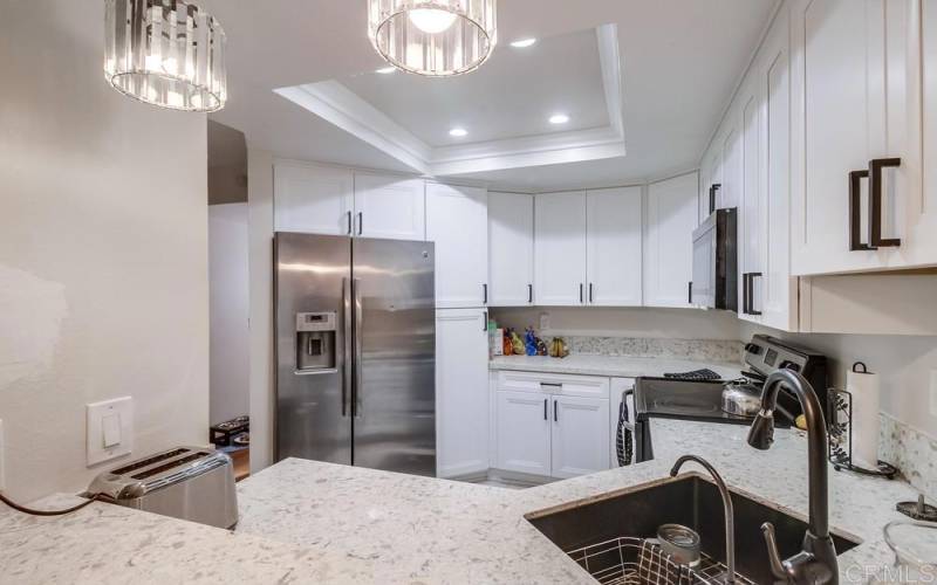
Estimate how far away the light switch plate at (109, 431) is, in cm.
85.3
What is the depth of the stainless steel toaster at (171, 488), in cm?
80.9
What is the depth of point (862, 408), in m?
1.251
